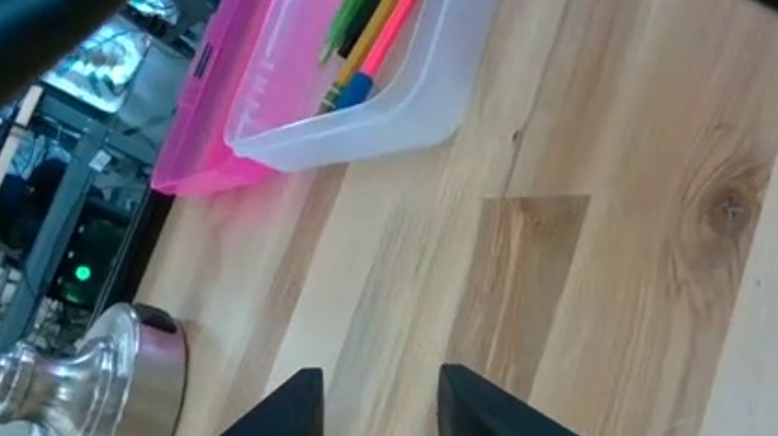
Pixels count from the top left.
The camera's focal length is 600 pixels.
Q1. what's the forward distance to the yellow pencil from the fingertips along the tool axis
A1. 20.8 centimetres

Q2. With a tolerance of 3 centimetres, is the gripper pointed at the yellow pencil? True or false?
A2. false

